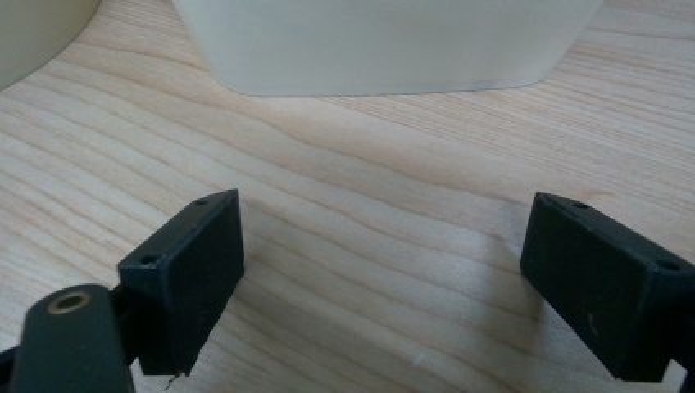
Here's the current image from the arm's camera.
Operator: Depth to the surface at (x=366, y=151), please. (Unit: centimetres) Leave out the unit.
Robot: 12.1
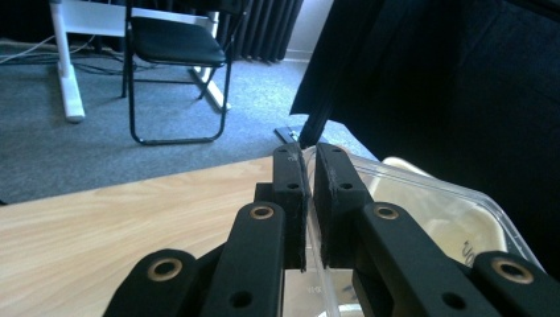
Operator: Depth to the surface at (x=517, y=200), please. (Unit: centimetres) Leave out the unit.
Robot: 104.3
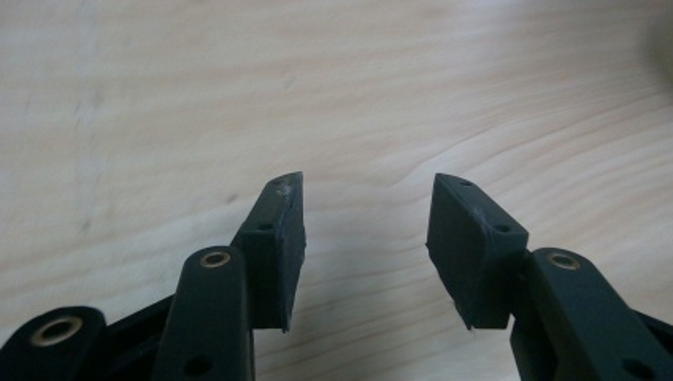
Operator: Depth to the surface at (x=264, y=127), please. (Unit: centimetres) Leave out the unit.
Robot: 15.9
